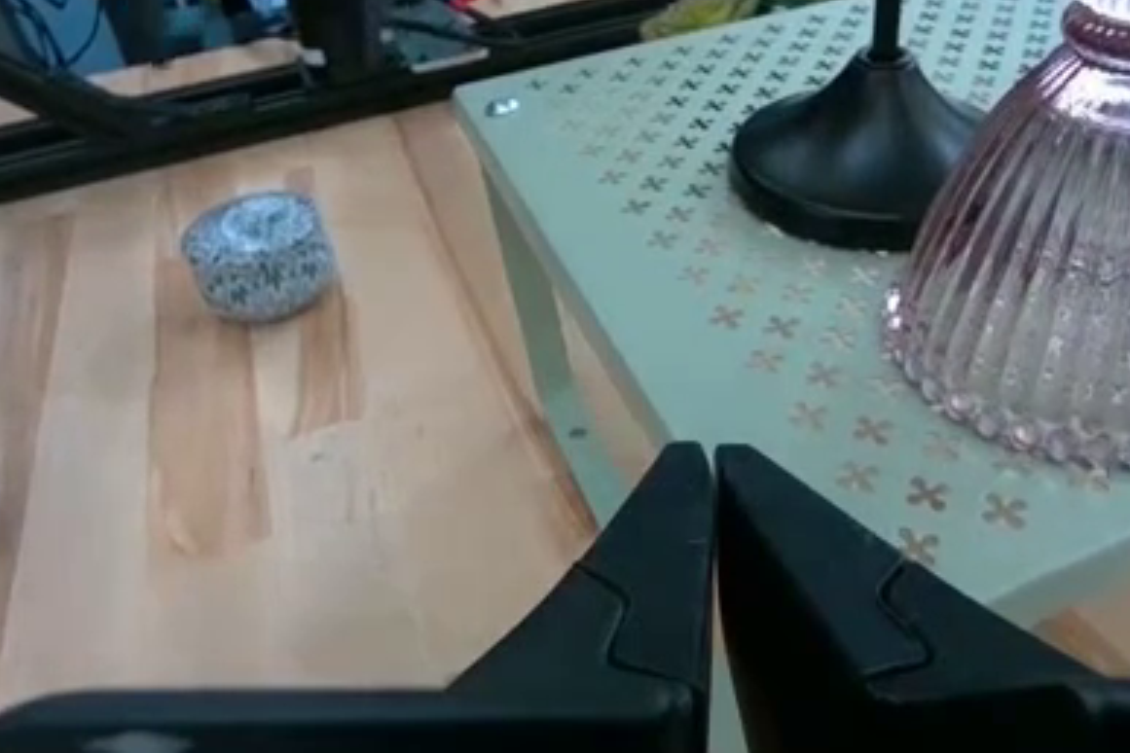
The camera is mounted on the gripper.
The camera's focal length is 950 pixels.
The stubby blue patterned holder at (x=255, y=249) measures 6.0 centimeters across.
